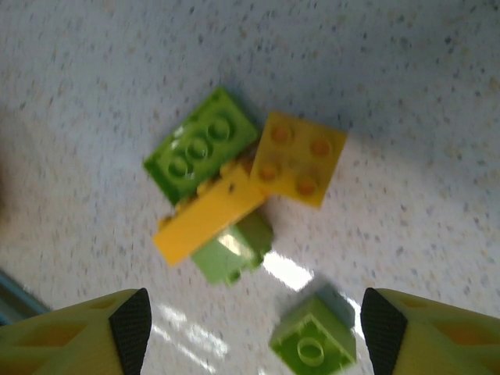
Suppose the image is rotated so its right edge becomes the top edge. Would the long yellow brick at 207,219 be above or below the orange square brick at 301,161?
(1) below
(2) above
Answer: 1
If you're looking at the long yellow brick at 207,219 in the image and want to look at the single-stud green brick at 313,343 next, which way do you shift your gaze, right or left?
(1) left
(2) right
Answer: 2
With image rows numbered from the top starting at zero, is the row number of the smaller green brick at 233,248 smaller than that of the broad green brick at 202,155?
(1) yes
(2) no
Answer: 2
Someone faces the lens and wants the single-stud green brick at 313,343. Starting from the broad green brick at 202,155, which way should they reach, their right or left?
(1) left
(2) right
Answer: 1
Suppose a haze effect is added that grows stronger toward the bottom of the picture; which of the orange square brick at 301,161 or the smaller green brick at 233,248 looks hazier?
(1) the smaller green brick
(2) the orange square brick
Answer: 1
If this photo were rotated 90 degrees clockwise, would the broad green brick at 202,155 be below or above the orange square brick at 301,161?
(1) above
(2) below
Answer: 1
